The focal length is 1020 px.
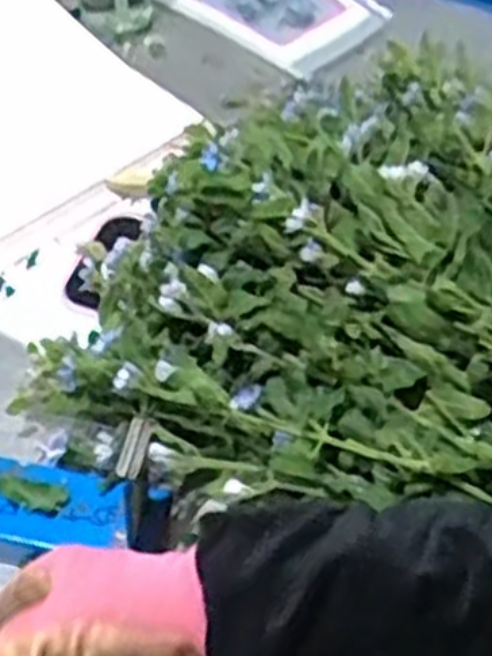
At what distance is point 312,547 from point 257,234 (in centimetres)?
34.3

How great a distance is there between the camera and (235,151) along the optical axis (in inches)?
28.25

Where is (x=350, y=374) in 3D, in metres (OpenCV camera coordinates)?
(0.068, 0.031, 0.669)

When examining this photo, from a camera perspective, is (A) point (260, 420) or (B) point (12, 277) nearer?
(A) point (260, 420)

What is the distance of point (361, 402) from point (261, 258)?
0.437 feet

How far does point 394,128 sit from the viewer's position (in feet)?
2.358

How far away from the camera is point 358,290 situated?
68.6cm

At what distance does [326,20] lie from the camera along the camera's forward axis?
912mm

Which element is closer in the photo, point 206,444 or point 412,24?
point 206,444

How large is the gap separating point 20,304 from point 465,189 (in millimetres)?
326

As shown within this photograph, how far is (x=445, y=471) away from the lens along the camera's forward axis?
2.024 feet

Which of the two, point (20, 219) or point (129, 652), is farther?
point (20, 219)

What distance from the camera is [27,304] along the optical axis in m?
0.755

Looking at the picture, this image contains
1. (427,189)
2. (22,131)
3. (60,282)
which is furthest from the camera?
(22,131)

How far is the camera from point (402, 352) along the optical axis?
0.678 m

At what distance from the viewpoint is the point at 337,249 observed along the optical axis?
2.285ft

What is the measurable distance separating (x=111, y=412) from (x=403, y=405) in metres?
0.188

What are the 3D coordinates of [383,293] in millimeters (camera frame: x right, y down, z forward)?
(90, -21, 679)

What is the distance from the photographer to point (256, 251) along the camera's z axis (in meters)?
0.706

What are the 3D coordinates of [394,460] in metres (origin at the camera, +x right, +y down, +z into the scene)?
(0.090, 0.082, 0.621)

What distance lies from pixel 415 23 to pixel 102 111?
0.911 feet

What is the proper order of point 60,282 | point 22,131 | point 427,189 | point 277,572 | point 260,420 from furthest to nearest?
point 22,131 > point 60,282 > point 427,189 > point 260,420 > point 277,572

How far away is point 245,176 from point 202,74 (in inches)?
8.96
